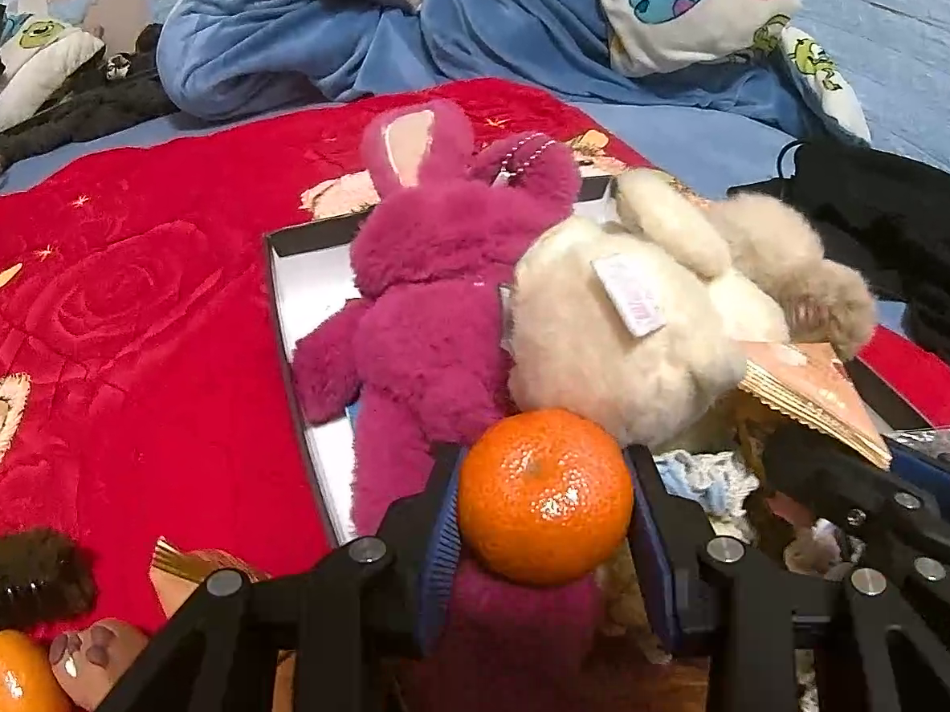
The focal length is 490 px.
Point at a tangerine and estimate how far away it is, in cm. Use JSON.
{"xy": [543, 493], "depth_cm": 9.2}
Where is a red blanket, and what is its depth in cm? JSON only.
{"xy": [150, 351], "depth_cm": 19.3}
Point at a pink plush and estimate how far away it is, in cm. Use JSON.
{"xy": [499, 703], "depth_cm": 8.0}
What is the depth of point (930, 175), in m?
0.350
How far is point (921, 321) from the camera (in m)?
0.281
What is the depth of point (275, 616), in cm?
6.1
